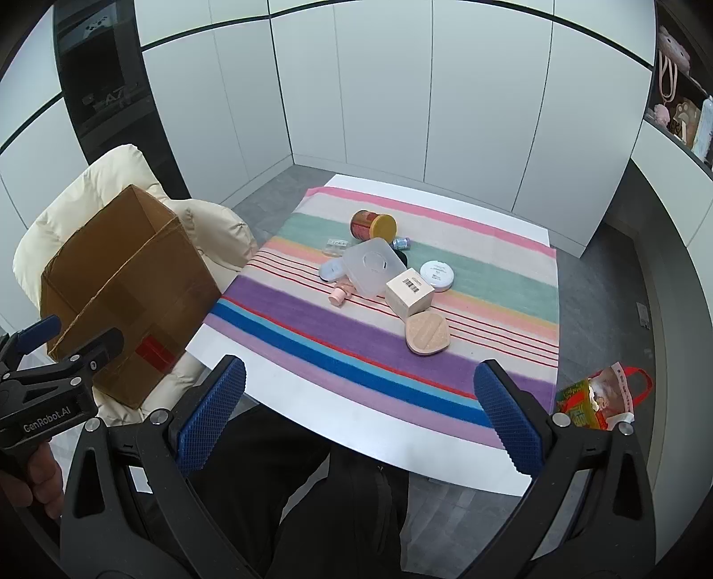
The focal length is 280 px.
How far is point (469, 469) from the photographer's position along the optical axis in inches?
9.95

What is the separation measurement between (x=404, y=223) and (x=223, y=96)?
1.200m

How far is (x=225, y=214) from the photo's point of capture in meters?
0.488

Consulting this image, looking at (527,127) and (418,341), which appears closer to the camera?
(418,341)

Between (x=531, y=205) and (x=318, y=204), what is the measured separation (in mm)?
1016

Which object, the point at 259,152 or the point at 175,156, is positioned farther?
the point at 259,152

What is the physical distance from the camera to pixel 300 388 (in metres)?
0.337

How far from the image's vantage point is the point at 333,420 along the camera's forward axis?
1.013 feet

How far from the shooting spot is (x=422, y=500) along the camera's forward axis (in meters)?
0.577

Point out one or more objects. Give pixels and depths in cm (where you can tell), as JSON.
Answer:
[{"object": "pink bottle", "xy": [340, 295], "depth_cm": 40.7}, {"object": "striped cloth", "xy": [312, 330], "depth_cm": 39.3}, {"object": "white table", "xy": [357, 428], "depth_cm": 30.2}, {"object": "yellow lid", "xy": [372, 226], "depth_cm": 43.7}, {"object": "white round compact", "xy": [438, 272], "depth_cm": 43.0}, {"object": "colourful bag", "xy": [597, 397]}]

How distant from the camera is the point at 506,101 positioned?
2.590ft

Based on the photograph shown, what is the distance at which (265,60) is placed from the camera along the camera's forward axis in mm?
1075

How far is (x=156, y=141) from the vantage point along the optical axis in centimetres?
83.6

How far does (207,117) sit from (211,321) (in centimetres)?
115.2

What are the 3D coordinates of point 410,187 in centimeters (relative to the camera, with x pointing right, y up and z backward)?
(28.0, 49.9, -137.6)

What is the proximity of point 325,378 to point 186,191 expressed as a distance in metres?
1.243

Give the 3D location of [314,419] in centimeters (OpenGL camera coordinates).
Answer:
(-5.4, -17.3, -31.1)

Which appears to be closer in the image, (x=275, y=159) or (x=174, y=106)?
(x=174, y=106)
